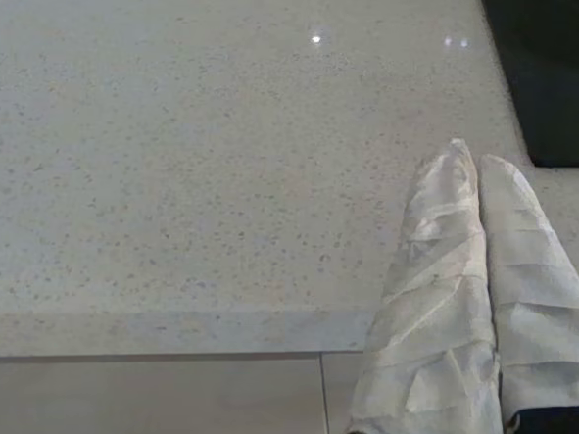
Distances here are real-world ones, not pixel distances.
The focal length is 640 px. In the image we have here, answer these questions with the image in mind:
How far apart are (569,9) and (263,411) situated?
0.402 meters

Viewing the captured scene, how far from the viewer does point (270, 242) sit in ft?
1.124

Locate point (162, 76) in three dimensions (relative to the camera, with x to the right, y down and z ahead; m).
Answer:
(-0.086, -0.098, 0.465)

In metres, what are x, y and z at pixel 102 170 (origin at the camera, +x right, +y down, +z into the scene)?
(-0.106, -0.027, 0.397)

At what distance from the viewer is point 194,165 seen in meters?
0.393

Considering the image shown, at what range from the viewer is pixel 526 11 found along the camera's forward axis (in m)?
0.502

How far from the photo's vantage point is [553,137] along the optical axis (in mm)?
382

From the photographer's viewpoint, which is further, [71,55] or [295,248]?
[71,55]

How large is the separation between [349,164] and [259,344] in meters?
0.125

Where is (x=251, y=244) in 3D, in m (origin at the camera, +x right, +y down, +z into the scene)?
(-0.018, 0.014, 0.343)

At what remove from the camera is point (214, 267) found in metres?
0.335

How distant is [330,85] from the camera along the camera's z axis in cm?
44.4

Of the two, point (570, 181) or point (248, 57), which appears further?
point (248, 57)

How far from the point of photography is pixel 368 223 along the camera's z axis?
0.345 meters

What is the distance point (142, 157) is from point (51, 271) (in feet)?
0.301

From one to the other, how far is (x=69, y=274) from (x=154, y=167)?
3.31 inches

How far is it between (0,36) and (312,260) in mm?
335

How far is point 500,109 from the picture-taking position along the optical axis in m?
0.412

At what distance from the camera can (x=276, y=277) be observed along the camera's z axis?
1.065ft

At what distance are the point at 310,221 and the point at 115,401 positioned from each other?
0.132 m
